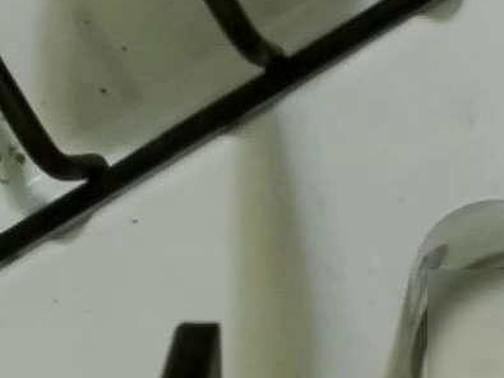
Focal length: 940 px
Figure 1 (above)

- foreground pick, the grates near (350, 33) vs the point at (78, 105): grates near (350, 33)
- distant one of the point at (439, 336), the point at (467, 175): point at (467, 175)
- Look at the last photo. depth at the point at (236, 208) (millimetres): 252
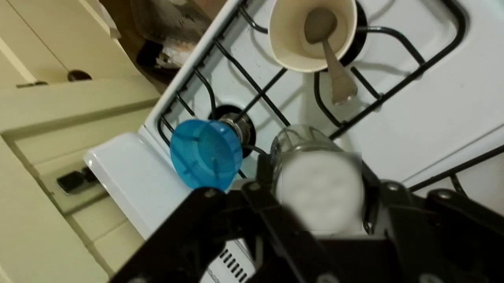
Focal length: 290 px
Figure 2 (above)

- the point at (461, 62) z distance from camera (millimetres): 317
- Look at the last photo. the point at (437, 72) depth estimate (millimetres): 329
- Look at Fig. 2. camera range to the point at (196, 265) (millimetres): 97
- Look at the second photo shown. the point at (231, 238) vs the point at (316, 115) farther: point at (316, 115)
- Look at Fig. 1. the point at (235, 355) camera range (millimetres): 256
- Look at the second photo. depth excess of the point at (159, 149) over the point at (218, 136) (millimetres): 145
